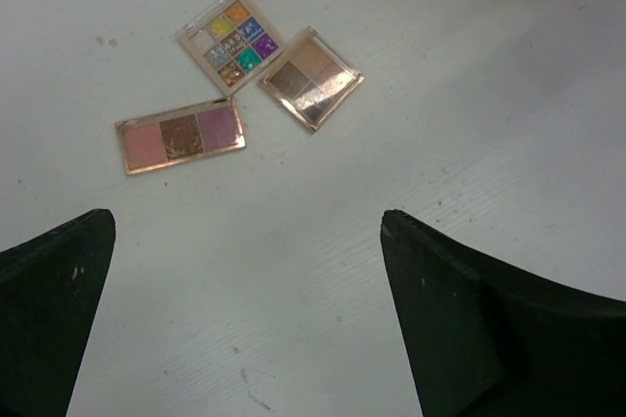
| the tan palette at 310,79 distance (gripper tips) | 0.264 m. |
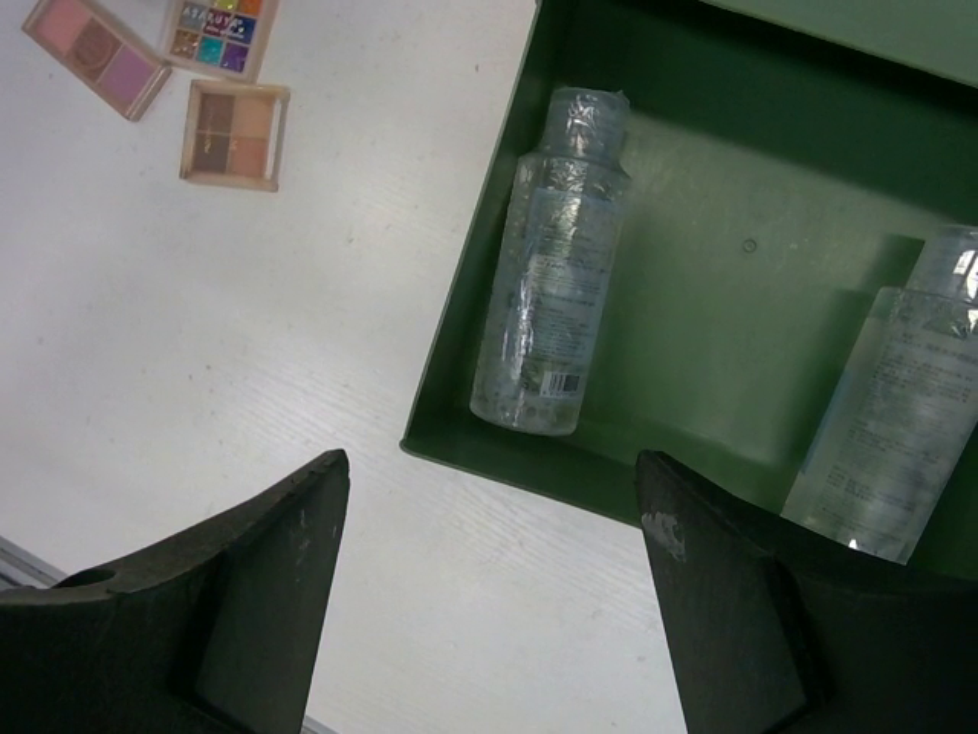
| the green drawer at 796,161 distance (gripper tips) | 0.165 m. |
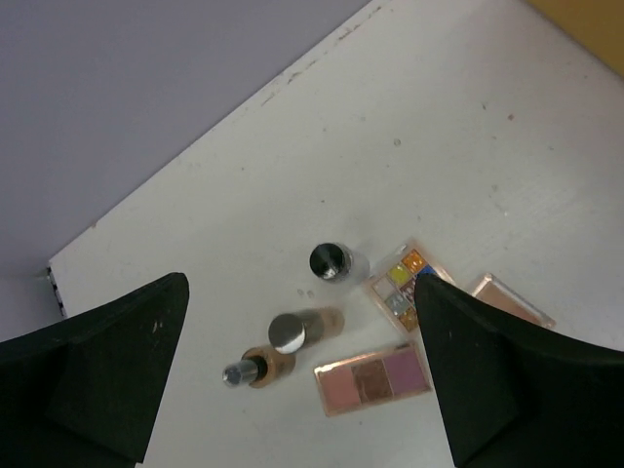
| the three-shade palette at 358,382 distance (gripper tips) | 0.248 m. |
